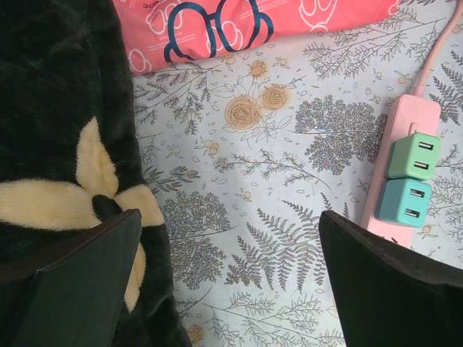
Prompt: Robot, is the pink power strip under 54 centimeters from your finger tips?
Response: yes

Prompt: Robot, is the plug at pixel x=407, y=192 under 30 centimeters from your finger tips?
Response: yes

